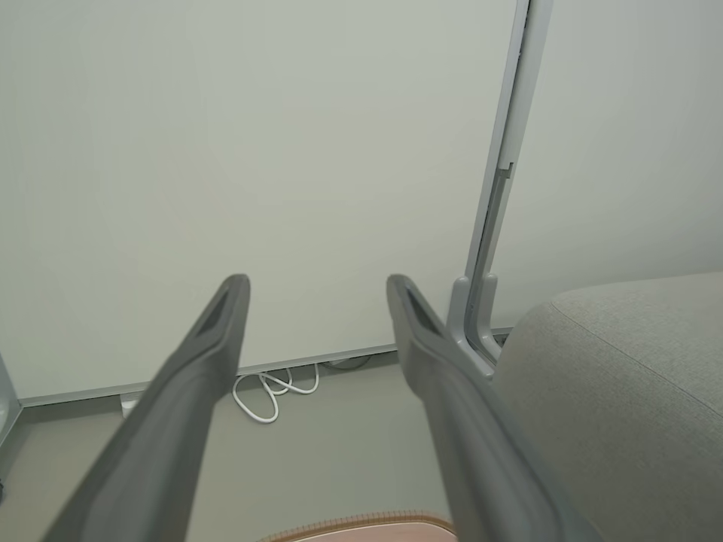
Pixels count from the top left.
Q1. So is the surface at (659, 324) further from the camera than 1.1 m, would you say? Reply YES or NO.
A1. NO

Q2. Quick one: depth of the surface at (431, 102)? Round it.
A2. 68 cm

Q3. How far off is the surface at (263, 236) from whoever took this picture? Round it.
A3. 67 cm

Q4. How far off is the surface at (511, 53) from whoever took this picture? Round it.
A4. 70 cm

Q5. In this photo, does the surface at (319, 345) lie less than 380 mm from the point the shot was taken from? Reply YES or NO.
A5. NO

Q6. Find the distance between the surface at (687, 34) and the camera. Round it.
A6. 82 cm

